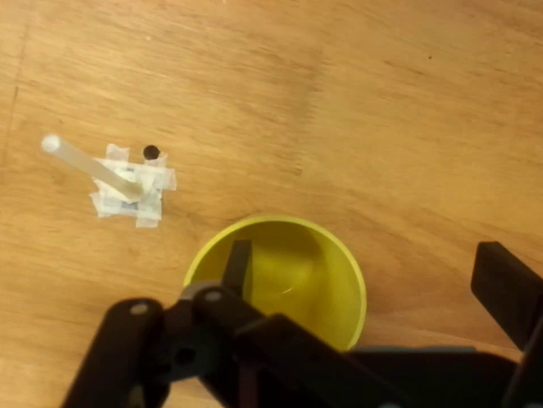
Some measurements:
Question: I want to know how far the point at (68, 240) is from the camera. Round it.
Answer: 10 inches

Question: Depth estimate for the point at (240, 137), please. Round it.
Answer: 10 inches

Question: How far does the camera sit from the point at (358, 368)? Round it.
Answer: 3 inches

